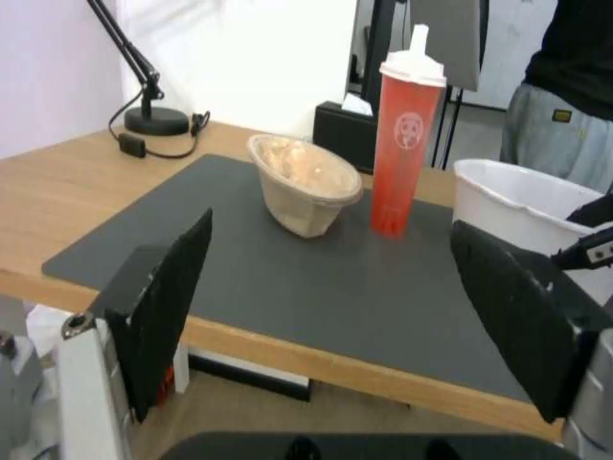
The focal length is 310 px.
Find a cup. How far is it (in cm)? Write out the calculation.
Location: (414, 80)
Endpoints: (377, 128), (430, 132)
Apparent span = sqrt((430 - 377)^2 + (132 - 128)^2) = 53 px
True span: about 7.1 cm
Depth = focal length * true span / apparent span = 310 * 7.1 / 53 = 41.5 cm
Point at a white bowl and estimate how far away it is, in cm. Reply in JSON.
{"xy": [324, 181], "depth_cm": 49.5}
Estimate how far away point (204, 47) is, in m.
0.880
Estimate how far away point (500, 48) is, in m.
2.484
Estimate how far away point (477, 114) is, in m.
2.675
